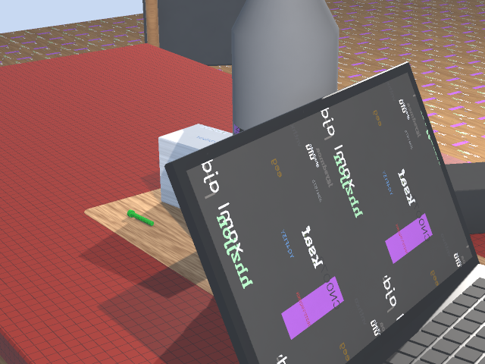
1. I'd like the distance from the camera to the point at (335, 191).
Close to 71.8 cm.
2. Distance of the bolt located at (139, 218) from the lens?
It's roughly 97.2 cm from the lens.
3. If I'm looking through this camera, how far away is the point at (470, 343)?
That's 72.2 cm.
